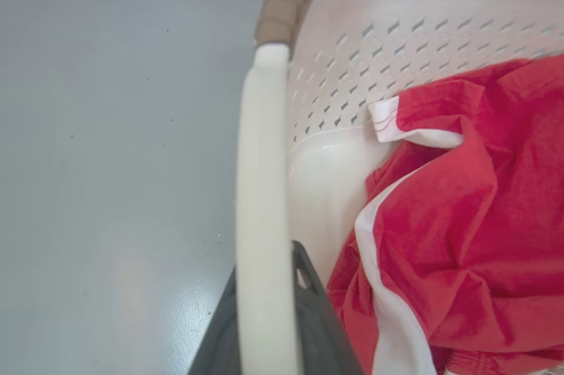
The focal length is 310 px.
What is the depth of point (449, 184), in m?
0.166
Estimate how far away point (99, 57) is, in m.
0.235
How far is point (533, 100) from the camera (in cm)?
16.6
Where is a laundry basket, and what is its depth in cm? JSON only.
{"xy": [357, 43], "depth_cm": 14.4}
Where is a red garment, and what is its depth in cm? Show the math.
Position in the image: (521, 235)
Edges: (473, 71), (548, 367)
Apparent size = sqrt((548 - 473)^2 + (367 - 71)^2) = 305 px
Actual size: about 16.9 cm
Distance from the camera = focal length * actual size / apparent size = 310 * 16.9 / 305 = 17.2 cm
